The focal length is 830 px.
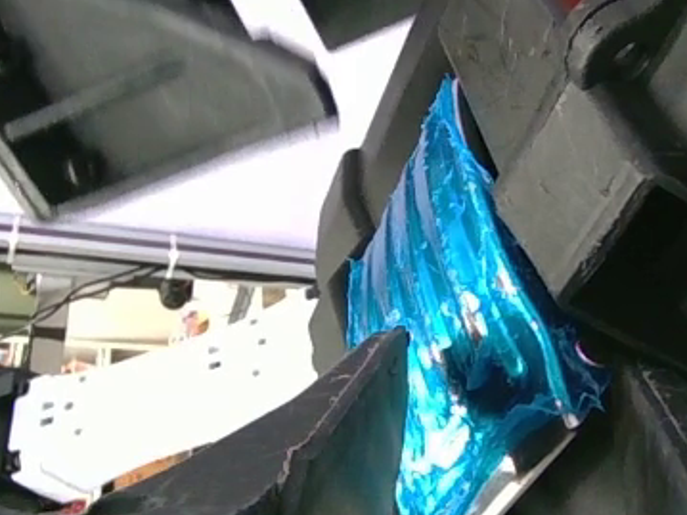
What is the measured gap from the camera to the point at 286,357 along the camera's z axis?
0.474m

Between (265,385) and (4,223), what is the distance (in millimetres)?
421

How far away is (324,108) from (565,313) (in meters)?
0.075

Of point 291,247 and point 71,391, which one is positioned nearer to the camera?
point 71,391

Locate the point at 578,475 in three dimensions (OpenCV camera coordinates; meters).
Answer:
(0.048, 0.045, 0.163)

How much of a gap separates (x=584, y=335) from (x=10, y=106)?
0.150m

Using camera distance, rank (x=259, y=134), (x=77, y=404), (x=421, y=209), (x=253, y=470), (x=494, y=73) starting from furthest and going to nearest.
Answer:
(x=77, y=404) > (x=259, y=134) > (x=421, y=209) > (x=494, y=73) > (x=253, y=470)

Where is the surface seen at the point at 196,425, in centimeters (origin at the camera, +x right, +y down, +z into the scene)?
(-7.9, 9.4, 48.8)

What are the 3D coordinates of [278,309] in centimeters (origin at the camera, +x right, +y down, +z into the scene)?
(-3.5, 3.0, 49.8)

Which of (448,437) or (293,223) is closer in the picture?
(448,437)

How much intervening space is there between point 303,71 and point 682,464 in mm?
128

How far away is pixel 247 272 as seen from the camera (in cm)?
86.5

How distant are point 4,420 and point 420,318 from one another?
1.412 feet

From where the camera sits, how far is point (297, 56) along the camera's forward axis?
0.618 ft

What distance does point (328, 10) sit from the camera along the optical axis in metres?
0.286

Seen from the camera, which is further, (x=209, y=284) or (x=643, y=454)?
(x=209, y=284)

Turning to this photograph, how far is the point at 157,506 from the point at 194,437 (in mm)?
426

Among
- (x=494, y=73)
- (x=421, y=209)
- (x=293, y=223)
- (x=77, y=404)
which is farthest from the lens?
(x=293, y=223)

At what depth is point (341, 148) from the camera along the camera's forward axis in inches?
31.44

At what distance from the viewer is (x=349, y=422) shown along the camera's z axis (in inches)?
4.12

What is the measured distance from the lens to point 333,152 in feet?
2.627

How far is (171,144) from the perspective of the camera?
0.208m

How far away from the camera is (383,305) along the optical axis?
0.591 ft
